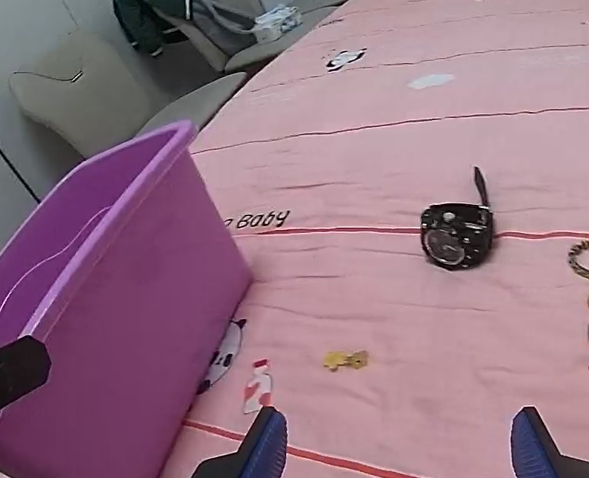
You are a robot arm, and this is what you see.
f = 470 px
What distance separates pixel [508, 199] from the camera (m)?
roughly 0.434 m
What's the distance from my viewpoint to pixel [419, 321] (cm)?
roughly 36.7 cm
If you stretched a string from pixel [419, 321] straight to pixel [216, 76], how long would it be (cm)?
roughly 157.9 cm
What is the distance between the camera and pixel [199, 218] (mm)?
roughly 439 mm
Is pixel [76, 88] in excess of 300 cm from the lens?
no
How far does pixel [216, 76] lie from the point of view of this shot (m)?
roughly 1.719 m
